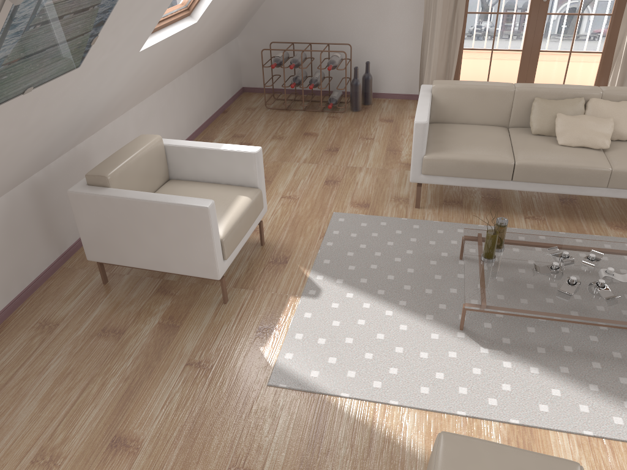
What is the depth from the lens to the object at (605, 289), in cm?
265.5
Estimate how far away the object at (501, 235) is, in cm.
296.4
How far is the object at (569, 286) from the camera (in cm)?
268.6
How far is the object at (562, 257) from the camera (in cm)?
291.5
